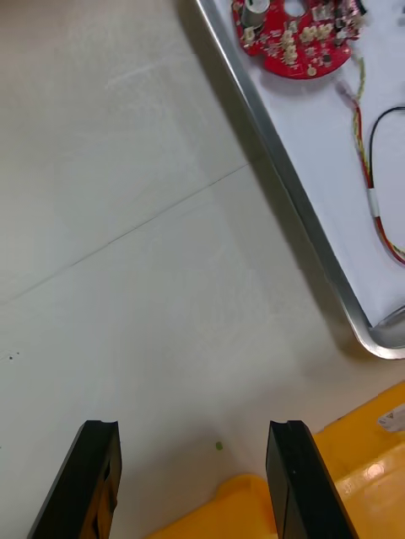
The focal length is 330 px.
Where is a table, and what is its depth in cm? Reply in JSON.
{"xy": [126, 252], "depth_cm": 24.8}
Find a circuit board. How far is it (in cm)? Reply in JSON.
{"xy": [294, 38], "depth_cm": 22.8}
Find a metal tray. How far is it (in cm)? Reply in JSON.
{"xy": [286, 181], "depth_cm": 24.5}
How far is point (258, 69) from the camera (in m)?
0.243
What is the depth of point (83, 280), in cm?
24.7
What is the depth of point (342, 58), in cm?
23.2
